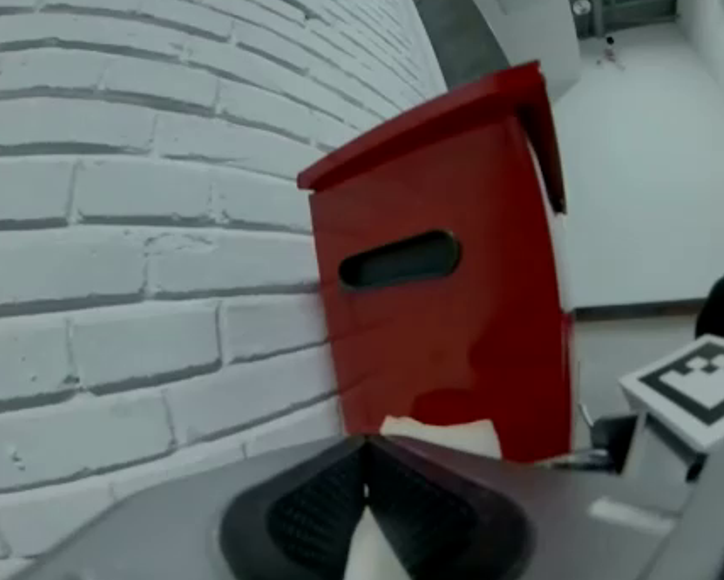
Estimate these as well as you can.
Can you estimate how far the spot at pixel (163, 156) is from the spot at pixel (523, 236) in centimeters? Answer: about 27.7 centimetres
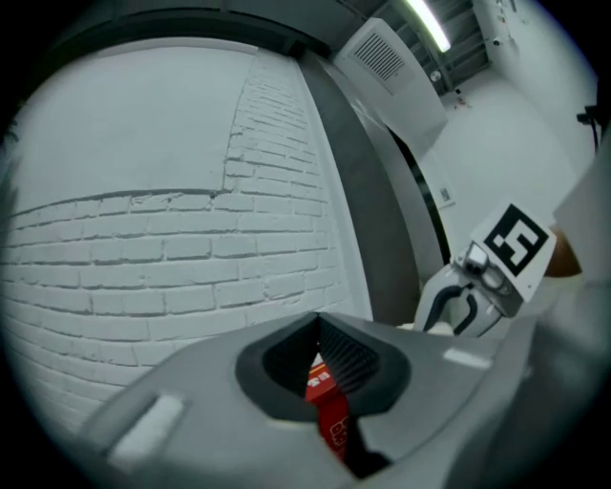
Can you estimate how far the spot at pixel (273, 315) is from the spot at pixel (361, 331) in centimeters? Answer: about 35.0 centimetres
